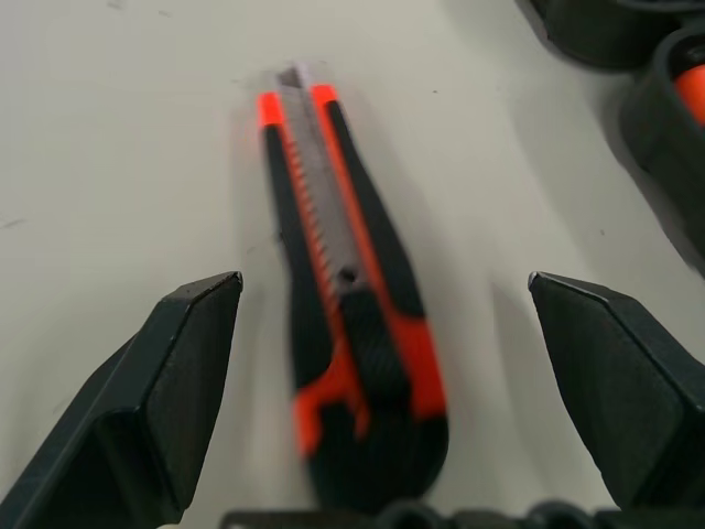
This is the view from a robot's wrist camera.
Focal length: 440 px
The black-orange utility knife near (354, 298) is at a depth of 0.113 metres.
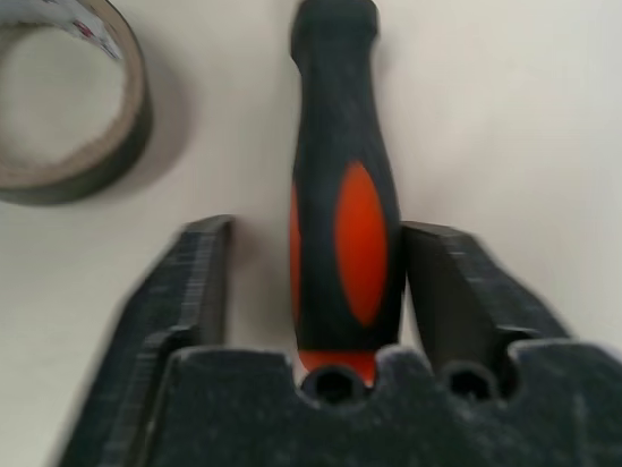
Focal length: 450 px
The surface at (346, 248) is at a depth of 0.093 metres.
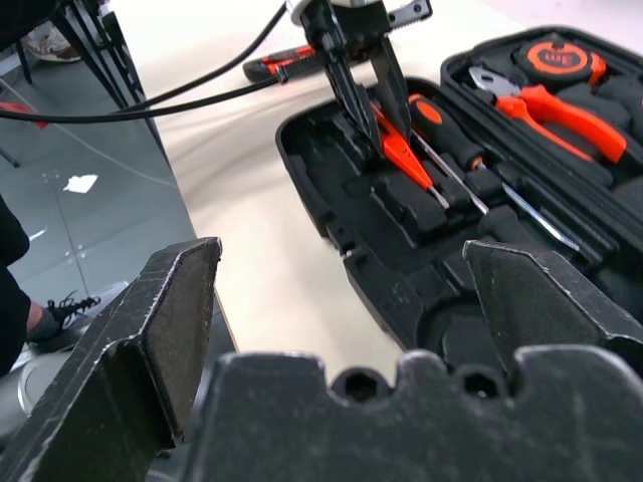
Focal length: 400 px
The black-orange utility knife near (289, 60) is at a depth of 0.382 metres.
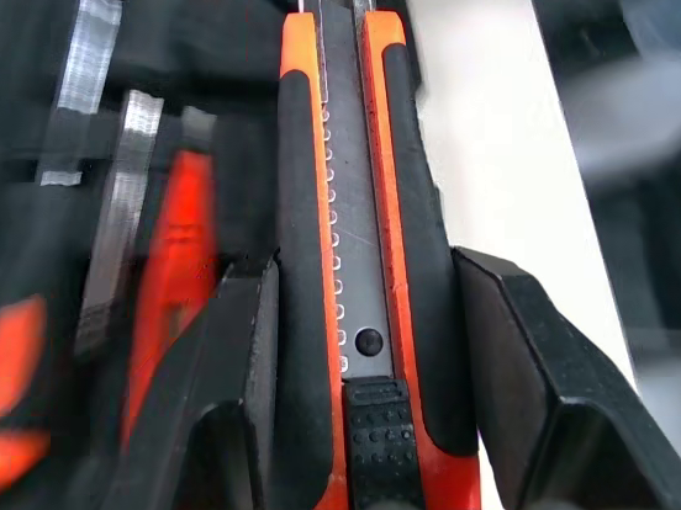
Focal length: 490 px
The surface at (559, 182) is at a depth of 0.196 metres.
